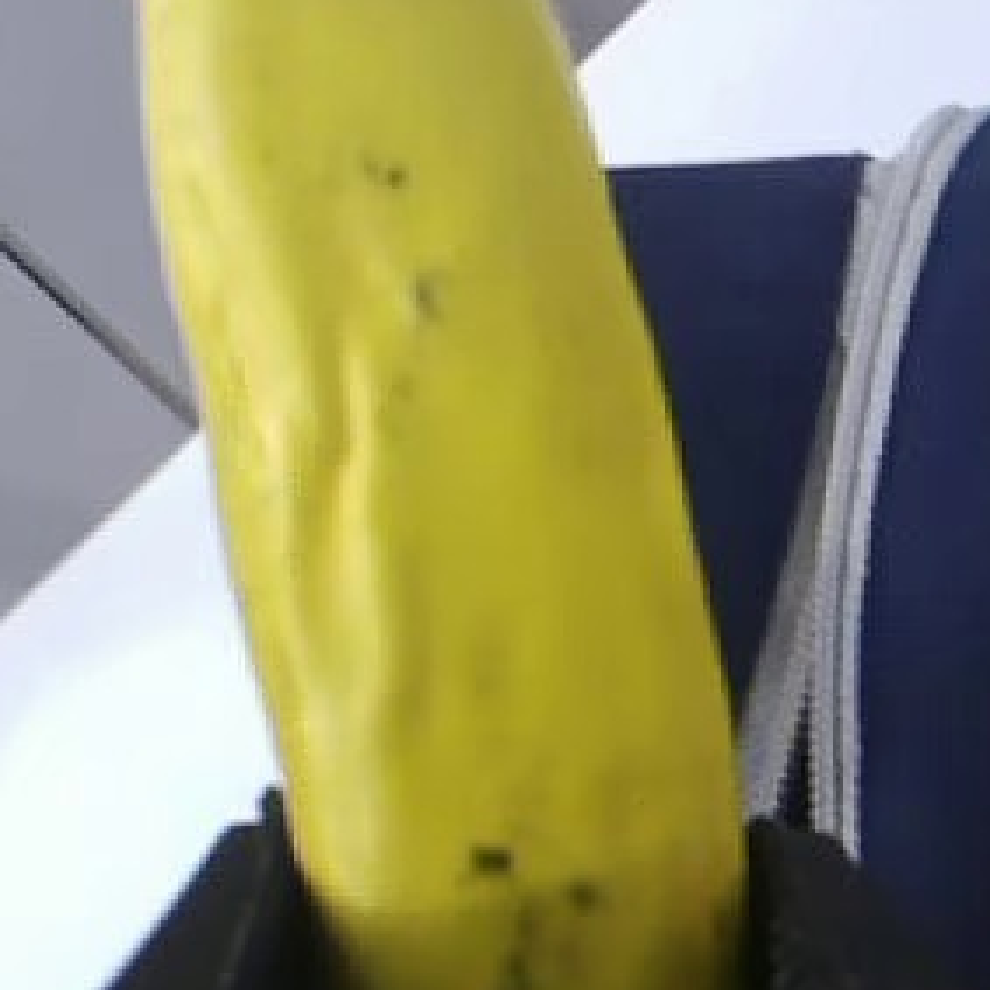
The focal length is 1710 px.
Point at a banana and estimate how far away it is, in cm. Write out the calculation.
Position in the image: (467, 568)
Opposite edges: (252, 656), (705, 610)
Apparent size = √((705 - 252)² + (656 - 610)²) = 455 px
Physical size ≈ 2.8 cm
Depth = focal length · physical size / apparent size = 1710 · 2.8 / 455 = 10.5 cm
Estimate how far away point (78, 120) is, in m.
0.943
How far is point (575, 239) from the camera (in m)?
0.105
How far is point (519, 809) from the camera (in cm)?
9.8
